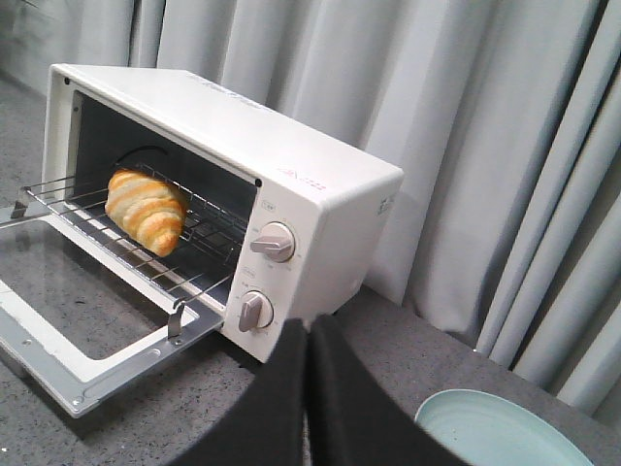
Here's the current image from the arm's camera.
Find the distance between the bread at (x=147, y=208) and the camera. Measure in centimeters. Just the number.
48.9
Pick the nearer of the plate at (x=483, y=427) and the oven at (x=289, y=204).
oven
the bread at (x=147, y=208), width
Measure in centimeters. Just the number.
8.7
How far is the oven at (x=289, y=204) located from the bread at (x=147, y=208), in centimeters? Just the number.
16.7
